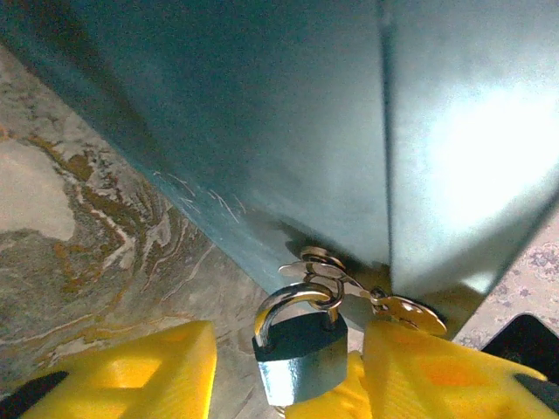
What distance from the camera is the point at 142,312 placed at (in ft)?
0.30

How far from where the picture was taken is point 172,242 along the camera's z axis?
9.7 cm

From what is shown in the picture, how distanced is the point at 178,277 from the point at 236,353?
0.07 meters

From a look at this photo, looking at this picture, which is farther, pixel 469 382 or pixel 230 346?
pixel 230 346

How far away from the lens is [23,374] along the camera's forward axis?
68 millimetres

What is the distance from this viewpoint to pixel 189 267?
0.11 m

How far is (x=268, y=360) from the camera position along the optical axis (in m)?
0.08

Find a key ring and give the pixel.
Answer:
(279,410)

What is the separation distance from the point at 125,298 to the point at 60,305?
0.056 feet

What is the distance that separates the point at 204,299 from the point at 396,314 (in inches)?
2.50

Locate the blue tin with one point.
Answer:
[262, 131]

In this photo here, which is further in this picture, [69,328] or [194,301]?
[194,301]

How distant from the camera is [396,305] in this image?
8.9 centimetres

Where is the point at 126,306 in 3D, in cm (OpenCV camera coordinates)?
(-3.9, 2.5, 8.7)

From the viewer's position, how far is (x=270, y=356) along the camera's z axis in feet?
0.28

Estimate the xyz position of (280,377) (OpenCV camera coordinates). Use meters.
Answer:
(0.001, 0.042, 0.085)

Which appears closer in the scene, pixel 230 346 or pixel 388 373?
pixel 388 373

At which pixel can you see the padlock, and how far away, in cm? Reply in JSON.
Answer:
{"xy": [301, 358], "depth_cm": 8.3}

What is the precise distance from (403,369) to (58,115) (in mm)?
79

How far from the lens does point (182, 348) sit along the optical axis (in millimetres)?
73
